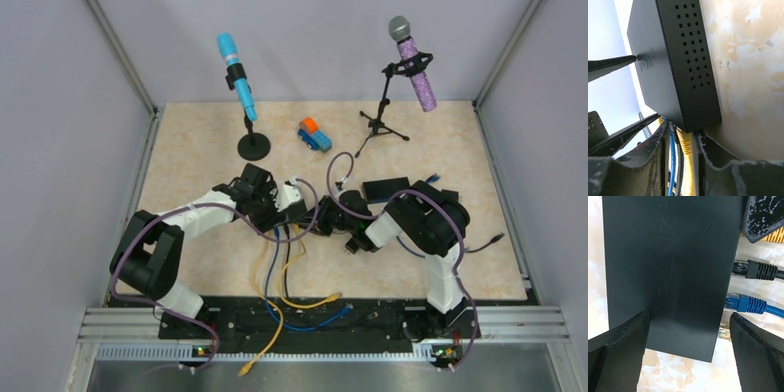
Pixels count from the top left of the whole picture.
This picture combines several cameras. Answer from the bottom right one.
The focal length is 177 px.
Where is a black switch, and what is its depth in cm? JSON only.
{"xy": [671, 269], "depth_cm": 13.4}
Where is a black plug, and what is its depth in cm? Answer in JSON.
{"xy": [757, 271], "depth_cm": 13.2}
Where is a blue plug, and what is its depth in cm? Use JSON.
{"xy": [747, 304], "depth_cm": 14.2}
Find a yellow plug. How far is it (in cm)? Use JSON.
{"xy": [779, 235], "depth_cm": 12.8}
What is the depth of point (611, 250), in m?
0.14
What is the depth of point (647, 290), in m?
0.14
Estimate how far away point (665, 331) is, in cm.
15.7
